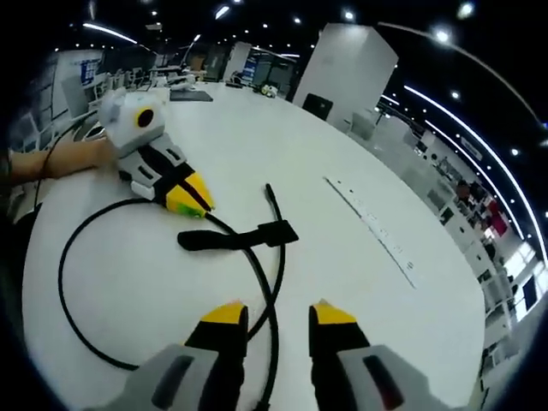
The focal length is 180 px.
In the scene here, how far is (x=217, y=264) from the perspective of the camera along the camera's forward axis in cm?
17.0

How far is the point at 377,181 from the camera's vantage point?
0.52 metres

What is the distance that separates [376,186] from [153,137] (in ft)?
1.82

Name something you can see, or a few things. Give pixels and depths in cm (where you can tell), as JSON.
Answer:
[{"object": "power strip", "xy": [372, 226], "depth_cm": 31.1}, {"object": "cable", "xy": [59, 287]}]

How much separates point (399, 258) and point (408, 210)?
0.28 meters

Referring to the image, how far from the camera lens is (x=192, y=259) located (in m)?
0.16

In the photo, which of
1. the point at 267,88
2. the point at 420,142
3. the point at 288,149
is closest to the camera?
the point at 288,149

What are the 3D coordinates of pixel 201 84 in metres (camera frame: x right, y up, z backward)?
(-0.591, 1.062, -1.055)

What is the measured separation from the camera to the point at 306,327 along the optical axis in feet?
0.49

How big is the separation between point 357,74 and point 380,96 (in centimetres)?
62.3

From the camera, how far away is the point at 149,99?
0.448 feet

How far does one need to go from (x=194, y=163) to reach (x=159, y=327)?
25.2 cm

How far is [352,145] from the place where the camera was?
2.595 feet

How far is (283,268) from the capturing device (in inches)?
7.30

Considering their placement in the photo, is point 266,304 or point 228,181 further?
point 228,181

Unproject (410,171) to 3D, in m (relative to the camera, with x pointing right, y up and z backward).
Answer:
(0.699, 0.238, -0.723)

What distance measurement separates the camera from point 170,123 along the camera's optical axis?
1.216 feet
